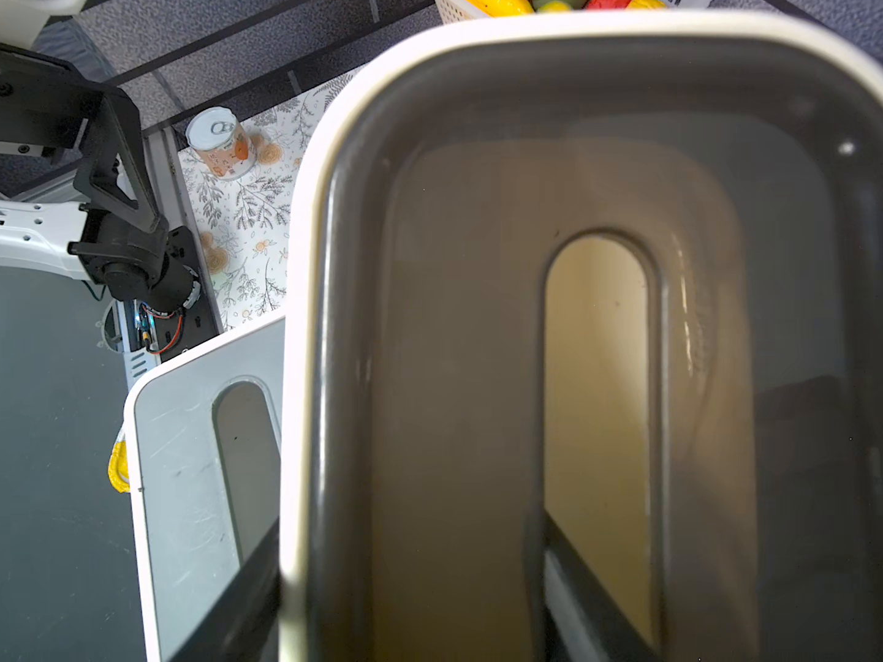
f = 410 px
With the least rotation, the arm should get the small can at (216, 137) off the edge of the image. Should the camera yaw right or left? right
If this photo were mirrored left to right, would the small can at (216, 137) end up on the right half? yes
